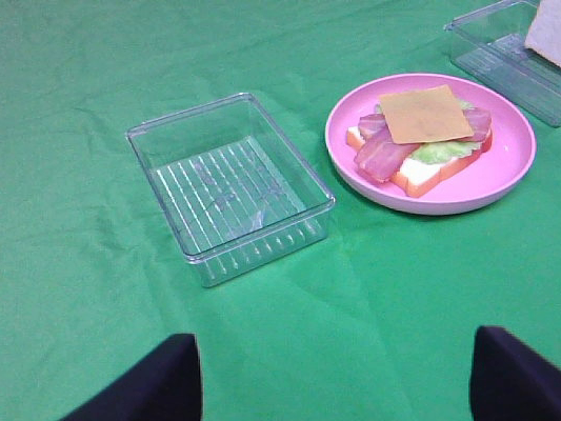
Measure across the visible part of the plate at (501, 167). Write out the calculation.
Physical size ≈ 20.7 cm
Edge pixels: (326, 144), (535, 144)
Size in pixels = 535 − 326 = 209 px
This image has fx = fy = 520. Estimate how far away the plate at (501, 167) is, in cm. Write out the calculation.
Distance = focal length × physical size ÷ size in pixels = 520 × 20.7 ÷ 209 = 51.5 cm
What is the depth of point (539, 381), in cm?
9.1
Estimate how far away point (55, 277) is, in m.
0.451
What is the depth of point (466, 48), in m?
0.648
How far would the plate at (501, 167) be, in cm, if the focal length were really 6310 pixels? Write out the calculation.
Distance = focal length × physical size ÷ size in pixels = 6310 × 20.7 ÷ 209 = 625.0 cm
